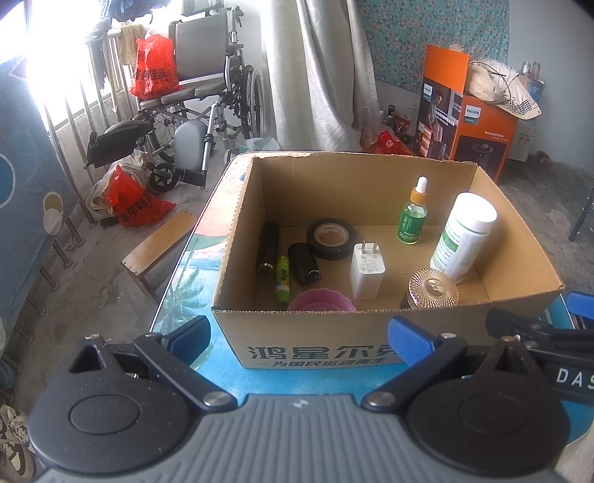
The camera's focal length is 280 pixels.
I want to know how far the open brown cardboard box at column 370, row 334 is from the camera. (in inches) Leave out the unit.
8

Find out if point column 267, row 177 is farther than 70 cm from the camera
Nope

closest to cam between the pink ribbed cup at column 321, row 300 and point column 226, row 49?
pink ribbed cup at column 321, row 300

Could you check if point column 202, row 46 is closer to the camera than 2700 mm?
Yep

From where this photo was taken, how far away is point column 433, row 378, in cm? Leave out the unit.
7

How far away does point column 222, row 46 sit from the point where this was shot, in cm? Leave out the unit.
121

